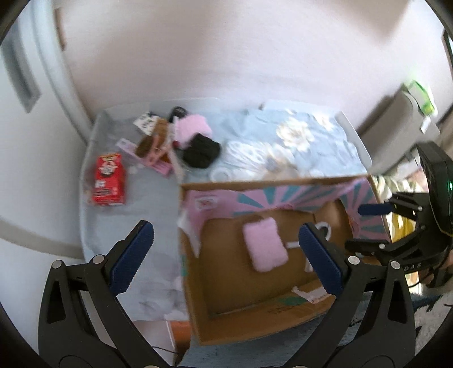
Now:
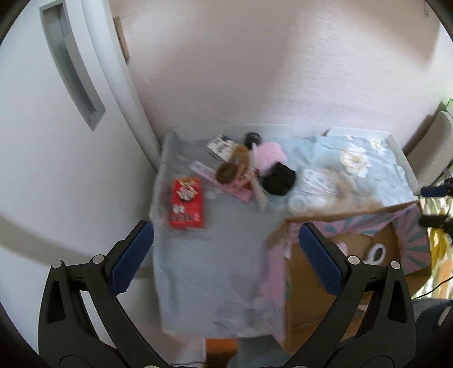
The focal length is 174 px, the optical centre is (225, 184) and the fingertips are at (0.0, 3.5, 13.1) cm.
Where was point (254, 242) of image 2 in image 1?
[172, 217]
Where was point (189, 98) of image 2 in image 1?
[117, 77]
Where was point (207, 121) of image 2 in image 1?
[134, 99]
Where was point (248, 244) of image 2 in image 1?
[165, 219]
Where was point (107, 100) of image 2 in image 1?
[43, 85]
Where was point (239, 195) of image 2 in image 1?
[158, 169]
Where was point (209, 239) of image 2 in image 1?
[129, 214]
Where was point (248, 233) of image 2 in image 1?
[165, 207]
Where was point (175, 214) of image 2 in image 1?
[97, 189]
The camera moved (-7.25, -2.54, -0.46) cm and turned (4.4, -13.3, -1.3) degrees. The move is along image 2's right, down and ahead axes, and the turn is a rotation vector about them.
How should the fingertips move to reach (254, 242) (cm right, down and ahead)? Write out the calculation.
In image 1: (172, 217)
Lens distortion: too large to triangulate
Depth: about 27.8 cm
Right of the camera: about 4.9 cm
Down from the camera: about 9.7 cm
From the fingertips = (right, down, depth) - fingertips = (4.9, 9.7, 27.8) - (0.0, 3.5, 13.1) = (4.9, 6.2, 14.7) cm
Between the fingers? no
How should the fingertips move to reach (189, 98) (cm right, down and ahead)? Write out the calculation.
In image 1: (117, 77)
Lens distortion: too large to triangulate
Depth: about 28.8 cm
Right of the camera: about -6.5 cm
Down from the camera: about -15.9 cm
From the fingertips = (right, down, depth) - fingertips = (-6.5, -15.9, 28.8) - (0.0, 3.5, 13.1) = (-6.5, -19.4, 15.7) cm
Between the fingers? no
